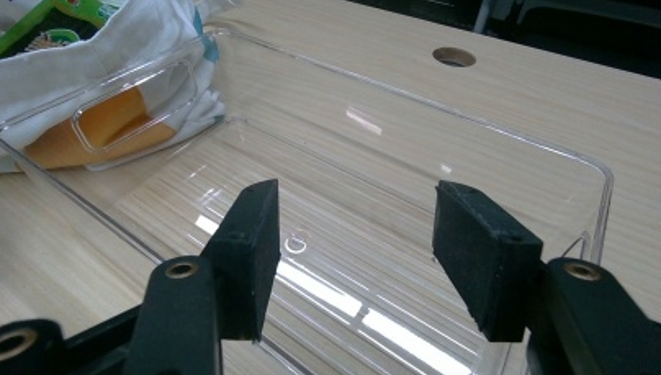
(1) Does the bag at (103,38) appear closer to the camera than the tray at (504,136) in this picture? Yes or no?
Solution: Yes
(2) Does the surface at (634,177) appear closer to the camera than the surface at (411,10) in this picture? Yes or no?
Solution: Yes
(3) Does the surface at (517,279) appear closer to the camera than the surface at (591,164) in this picture? Yes or no?
Solution: Yes
(4) Does the surface at (265,203) appear closer to the camera than the surface at (107,275) in this picture? Yes or no?
Solution: Yes
(5) Guess how far the surface at (251,272) is from the lens.
Solution: The surface at (251,272) lies at roughly 0.072m from the camera.
